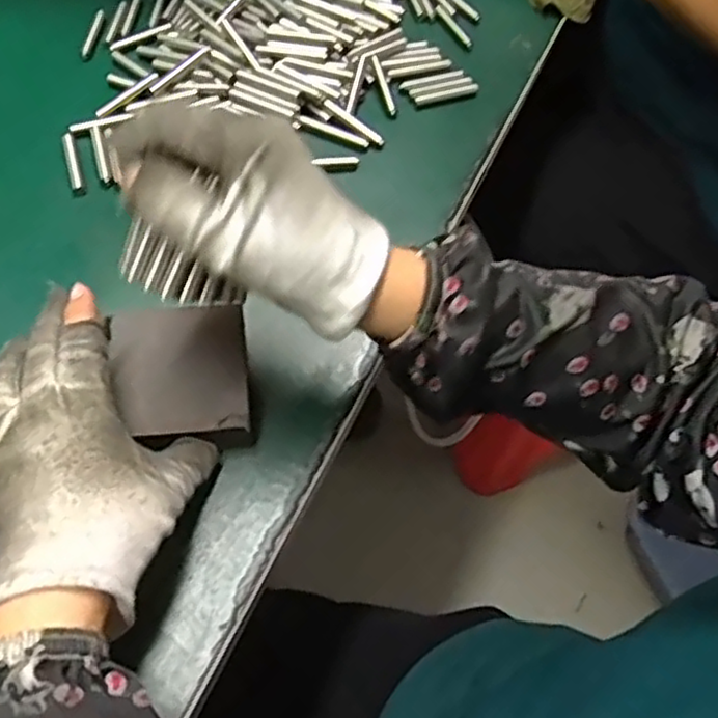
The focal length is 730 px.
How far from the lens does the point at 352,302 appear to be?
282 millimetres

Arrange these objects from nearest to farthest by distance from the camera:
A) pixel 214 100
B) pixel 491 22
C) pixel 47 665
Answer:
1. pixel 47 665
2. pixel 214 100
3. pixel 491 22

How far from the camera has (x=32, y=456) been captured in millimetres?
286

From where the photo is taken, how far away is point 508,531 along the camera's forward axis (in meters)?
1.121

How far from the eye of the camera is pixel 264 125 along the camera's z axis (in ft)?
0.865

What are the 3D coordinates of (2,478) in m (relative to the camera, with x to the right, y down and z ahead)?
(-0.144, 0.048, 0.295)

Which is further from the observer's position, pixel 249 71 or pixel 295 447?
pixel 249 71

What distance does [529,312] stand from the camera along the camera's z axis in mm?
304

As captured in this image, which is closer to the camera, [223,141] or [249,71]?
[223,141]

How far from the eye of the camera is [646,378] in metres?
0.315

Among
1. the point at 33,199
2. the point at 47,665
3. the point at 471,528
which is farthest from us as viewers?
the point at 471,528

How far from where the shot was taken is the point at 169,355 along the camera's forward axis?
34.9cm

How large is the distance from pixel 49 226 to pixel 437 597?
0.894 m

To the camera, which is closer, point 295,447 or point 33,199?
point 295,447

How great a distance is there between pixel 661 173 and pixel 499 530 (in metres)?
0.626

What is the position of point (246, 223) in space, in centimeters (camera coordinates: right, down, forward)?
(-4.0, -4.9, 25.5)

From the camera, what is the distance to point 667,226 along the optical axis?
2.288ft

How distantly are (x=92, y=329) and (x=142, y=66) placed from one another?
25.5cm

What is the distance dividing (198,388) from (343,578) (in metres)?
0.844

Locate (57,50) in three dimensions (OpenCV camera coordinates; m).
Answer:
(-0.216, -0.221, 0.490)

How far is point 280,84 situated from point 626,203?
39.0 centimetres

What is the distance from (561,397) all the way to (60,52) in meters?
0.418

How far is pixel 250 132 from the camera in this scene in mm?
261
